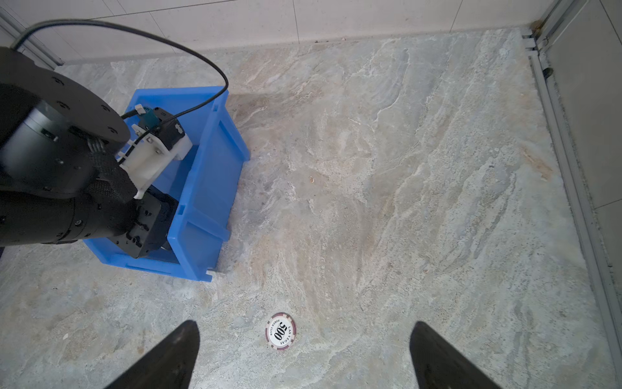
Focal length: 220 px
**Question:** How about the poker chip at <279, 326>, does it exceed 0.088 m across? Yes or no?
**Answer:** No.

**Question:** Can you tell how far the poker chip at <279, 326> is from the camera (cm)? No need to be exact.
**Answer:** Depth: 28 cm.

